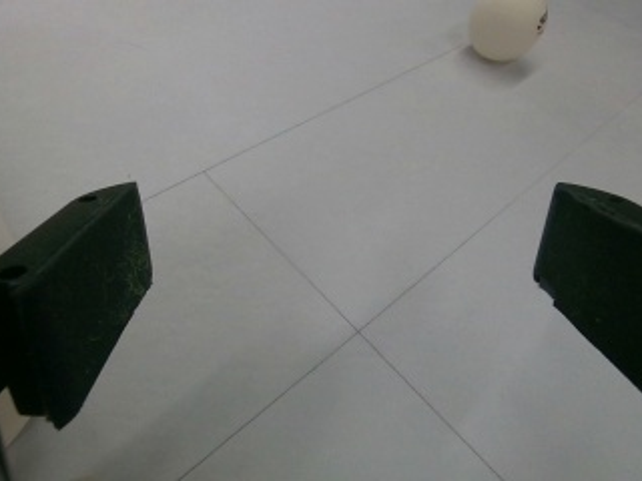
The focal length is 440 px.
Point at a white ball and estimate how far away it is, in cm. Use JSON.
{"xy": [504, 39], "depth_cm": 22.9}
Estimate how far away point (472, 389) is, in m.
0.131
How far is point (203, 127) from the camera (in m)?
0.195
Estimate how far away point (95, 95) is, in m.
0.204
